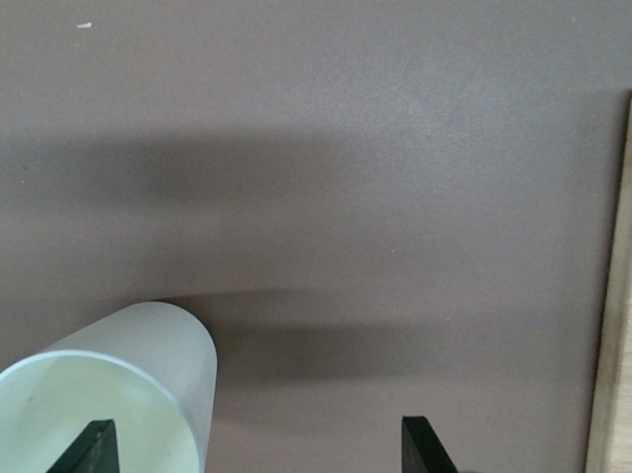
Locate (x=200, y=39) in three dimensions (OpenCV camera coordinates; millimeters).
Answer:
(-49, -82, 201)

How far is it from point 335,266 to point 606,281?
0.122 m

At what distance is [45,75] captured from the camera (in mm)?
201

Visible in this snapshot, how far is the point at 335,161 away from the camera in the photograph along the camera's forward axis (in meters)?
0.210

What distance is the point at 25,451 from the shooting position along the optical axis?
16.8 centimetres

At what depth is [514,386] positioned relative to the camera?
0.230 meters

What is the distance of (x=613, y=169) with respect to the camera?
0.213 meters

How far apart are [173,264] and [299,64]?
104 millimetres

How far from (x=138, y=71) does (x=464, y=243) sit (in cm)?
15.9

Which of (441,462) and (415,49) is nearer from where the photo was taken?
(441,462)

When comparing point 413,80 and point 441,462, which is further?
point 413,80

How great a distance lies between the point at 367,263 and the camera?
0.716 ft

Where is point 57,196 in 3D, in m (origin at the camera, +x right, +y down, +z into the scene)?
(-0.116, -0.018, 0.210)

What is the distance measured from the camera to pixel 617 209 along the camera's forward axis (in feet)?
0.709

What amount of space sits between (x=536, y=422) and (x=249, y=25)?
224 mm

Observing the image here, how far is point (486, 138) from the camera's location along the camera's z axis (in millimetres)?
210
